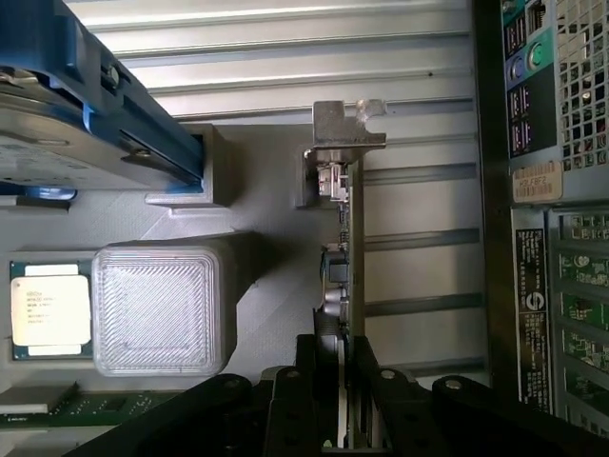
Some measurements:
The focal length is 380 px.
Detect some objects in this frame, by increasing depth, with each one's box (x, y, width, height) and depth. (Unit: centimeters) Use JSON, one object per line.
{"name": "clear plastic box", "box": [92, 233, 164, 143], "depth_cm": 7.6}
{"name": "blue hard drive caddy", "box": [0, 0, 204, 199], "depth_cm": 8.9}
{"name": "CPU processor", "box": [10, 261, 82, 100], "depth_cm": 20.0}

